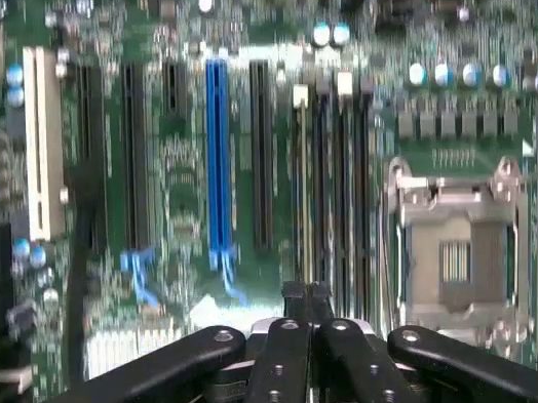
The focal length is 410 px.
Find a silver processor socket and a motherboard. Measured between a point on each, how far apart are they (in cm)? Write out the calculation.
Silver processor socket: at (463, 252), depth ≈ 20.1 cm
Motherboard: at (204, 140), depth ≈ 19.9 cm
Gap across the image ≈ 14.0 cm
Depth gap = 20.1 - 19.9 = 0.2 cm
Straight-line distance = √(gap across the image² + depth gap²) = √(14.0² + 0.2²) = 14.0 cm
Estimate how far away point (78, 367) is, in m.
0.20
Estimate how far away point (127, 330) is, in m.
0.20
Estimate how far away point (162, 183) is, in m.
0.20
